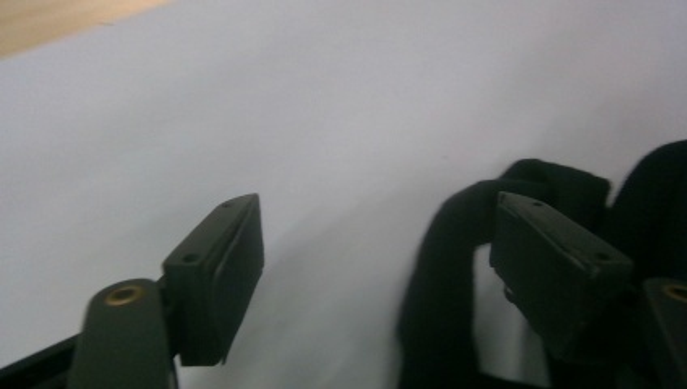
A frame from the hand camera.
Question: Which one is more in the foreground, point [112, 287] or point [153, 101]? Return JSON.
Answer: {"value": "point [112, 287]"}

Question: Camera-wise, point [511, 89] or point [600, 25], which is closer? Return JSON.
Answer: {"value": "point [511, 89]"}

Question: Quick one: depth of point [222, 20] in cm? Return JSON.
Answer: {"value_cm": 17.6}

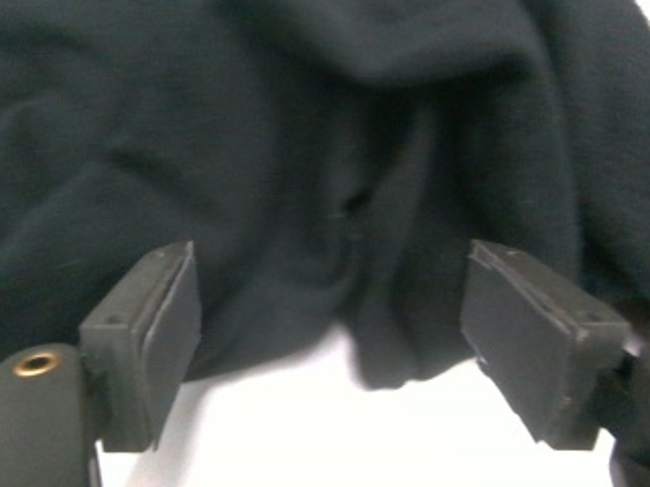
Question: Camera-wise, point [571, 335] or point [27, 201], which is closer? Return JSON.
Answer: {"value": "point [571, 335]"}

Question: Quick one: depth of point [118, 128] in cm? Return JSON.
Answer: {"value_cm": 14.1}

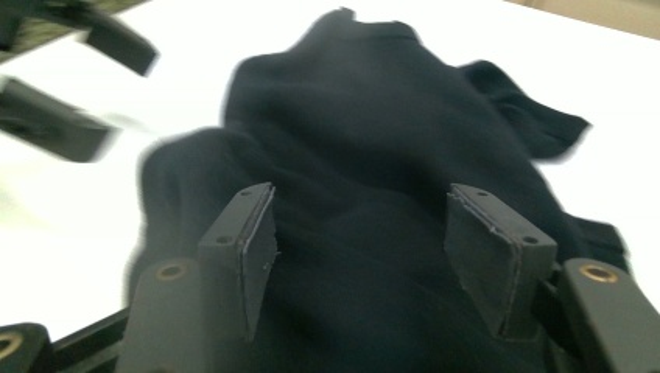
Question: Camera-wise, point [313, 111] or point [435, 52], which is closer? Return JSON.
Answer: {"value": "point [313, 111]"}

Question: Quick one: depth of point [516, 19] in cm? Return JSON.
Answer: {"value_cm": 37.5}

